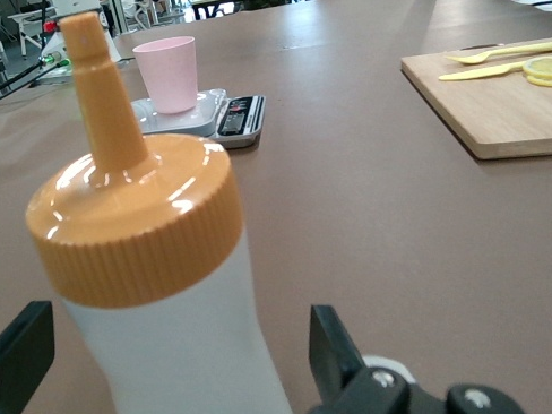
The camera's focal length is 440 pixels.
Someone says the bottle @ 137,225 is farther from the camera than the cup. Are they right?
no
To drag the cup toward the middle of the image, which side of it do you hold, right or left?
right
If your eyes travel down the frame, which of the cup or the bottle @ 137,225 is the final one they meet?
the bottle
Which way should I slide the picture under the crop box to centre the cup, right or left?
right
